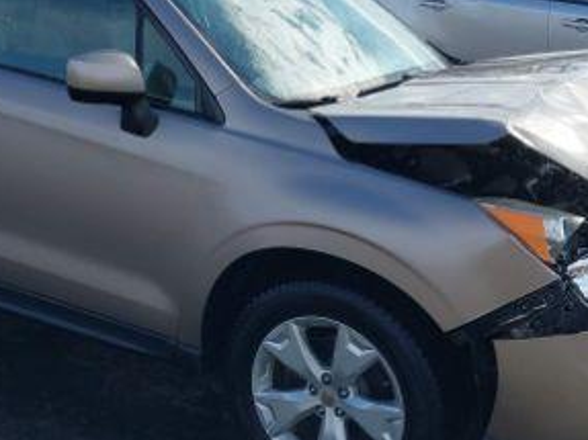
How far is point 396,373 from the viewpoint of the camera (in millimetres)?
3280

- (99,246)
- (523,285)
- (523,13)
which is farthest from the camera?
(523,13)

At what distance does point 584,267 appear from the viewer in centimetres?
317

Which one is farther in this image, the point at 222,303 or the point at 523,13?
the point at 523,13

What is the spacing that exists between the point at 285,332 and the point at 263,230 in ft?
1.06

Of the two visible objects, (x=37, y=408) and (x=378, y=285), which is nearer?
(x=378, y=285)

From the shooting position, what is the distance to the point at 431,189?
3242 mm

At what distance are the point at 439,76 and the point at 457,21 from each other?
14.0ft

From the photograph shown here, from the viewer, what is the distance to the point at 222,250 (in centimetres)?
350

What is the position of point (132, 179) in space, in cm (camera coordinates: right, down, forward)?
(-53, -13, 364)

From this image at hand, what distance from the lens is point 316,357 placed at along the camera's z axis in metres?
3.45

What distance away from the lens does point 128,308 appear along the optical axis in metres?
3.76

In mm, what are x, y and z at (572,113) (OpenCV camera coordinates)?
(886, -342, 3632)

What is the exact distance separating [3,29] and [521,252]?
2.06 metres

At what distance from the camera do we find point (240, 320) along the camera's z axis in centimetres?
352

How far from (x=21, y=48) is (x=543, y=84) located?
1854 millimetres

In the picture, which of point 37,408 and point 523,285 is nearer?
point 523,285

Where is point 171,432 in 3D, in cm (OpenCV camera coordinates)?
(-43, 74, 398)

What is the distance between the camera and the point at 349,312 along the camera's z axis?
10.9ft

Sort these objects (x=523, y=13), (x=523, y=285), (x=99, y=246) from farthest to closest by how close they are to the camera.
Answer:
1. (x=523, y=13)
2. (x=99, y=246)
3. (x=523, y=285)

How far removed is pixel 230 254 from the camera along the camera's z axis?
3.49 metres

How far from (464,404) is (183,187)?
1071 mm

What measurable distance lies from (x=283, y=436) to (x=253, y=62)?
1206mm
